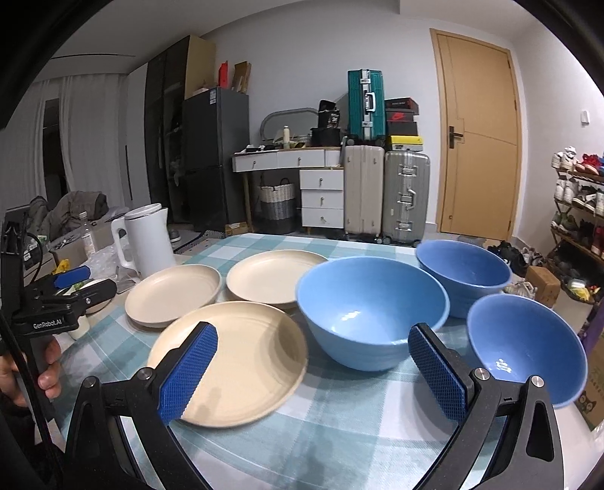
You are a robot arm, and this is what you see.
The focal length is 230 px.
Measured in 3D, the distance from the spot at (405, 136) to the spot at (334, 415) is 2.10m.
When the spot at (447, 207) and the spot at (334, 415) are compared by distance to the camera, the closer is the spot at (334, 415).
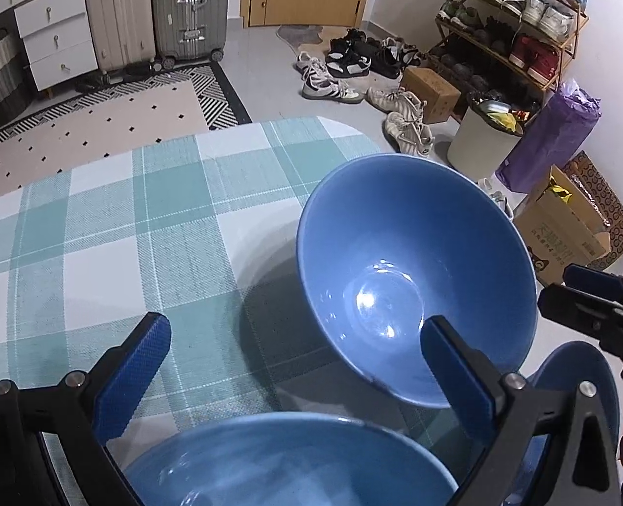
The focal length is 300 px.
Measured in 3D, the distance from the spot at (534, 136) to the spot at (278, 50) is 1.77m.
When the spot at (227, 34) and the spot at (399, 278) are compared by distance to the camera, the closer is the spot at (399, 278).
